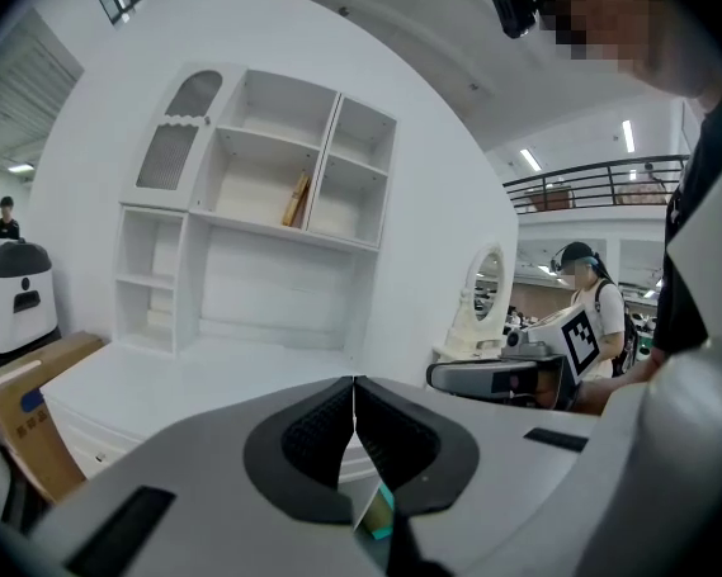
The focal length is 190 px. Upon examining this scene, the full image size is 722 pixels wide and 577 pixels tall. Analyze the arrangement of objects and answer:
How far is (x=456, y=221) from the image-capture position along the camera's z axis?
1.24 metres

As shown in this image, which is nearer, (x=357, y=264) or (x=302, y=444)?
(x=302, y=444)

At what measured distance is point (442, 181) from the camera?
3.747 ft

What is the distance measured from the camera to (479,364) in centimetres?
16.1

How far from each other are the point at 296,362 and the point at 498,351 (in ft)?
4.95

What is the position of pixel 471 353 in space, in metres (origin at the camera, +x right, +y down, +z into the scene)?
(0.792, 0.466, 1.246)

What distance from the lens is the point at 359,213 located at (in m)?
0.95

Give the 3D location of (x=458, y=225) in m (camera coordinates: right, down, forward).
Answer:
(0.704, -0.451, 1.261)

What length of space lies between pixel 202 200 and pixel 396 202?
0.92 m

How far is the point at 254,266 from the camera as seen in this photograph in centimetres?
79.7

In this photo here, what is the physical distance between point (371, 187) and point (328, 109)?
1.444 ft

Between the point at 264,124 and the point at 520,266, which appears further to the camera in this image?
the point at 520,266

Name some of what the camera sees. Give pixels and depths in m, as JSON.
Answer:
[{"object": "leaning yellow book", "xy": [296, 202], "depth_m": 0.675}]

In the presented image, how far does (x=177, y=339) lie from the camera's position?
0.51 m

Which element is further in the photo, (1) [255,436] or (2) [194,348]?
(2) [194,348]

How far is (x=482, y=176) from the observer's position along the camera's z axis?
4.438ft

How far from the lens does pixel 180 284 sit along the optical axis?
50.9cm

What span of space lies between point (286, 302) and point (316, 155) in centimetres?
65.8
